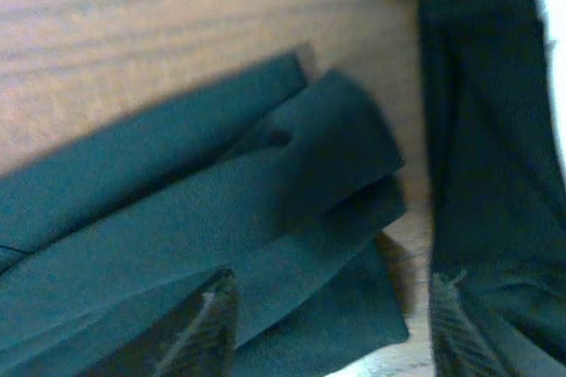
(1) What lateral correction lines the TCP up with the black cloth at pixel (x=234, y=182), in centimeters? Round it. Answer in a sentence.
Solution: The left-right offset of the black cloth at pixel (x=234, y=182) with respect to the end effector is 4 centimetres to the left.
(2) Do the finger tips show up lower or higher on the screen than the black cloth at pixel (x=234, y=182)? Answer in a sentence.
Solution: The finger tips are lower in the picture.
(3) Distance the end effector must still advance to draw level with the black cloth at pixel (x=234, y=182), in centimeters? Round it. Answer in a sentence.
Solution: The gripper's remaining advance to be level with the black cloth at pixel (x=234, y=182) is 6 centimetres.
